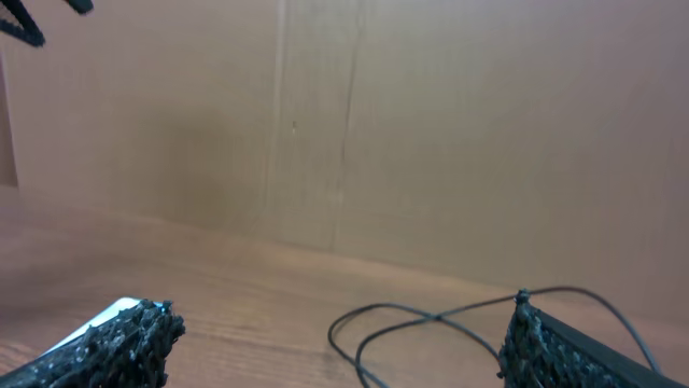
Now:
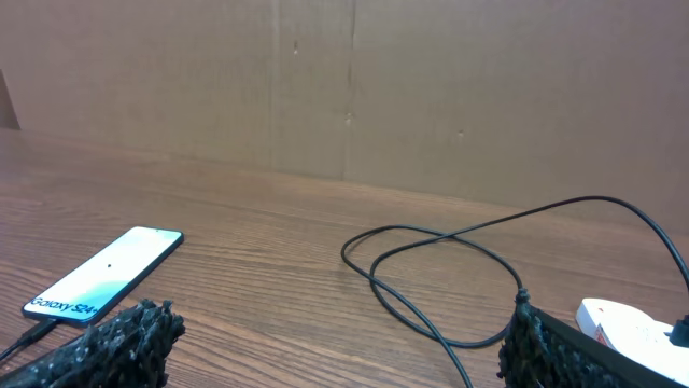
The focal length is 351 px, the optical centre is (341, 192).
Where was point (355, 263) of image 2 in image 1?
[342, 345]
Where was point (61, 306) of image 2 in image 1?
out of view
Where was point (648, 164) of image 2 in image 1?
[622, 250]
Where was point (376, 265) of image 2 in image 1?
[362, 348]
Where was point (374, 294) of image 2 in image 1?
[359, 380]
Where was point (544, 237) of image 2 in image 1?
hidden
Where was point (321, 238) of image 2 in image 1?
[308, 316]
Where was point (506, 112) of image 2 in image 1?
[488, 196]
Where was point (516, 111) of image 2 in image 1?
[497, 195]
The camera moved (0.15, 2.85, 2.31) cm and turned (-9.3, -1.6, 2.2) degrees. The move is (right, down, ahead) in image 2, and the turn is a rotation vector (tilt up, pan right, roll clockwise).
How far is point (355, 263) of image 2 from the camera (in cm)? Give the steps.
Match in image 1: (342, 345)
Lens distortion: small
With the camera's turn undone = (342, 345) rotated by (9.3, 1.6, -2.2) degrees = (356, 281)
Disparity in y = 281 - 263 = 18 px
Pixels from centre = 281 - 192 = 89 px
Depth = (focal length × move down - pixels from centre × move ahead) / disparity = (351 × 2.85 - 89 × 2.31) / 18 = (1000.35 - 205.59) / 18 = 794.76 / 18 = 44.2 cm
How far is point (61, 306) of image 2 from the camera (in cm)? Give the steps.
Match in image 1: out of view, so can't triangulate
Depth by eye ≈ 32.9 cm
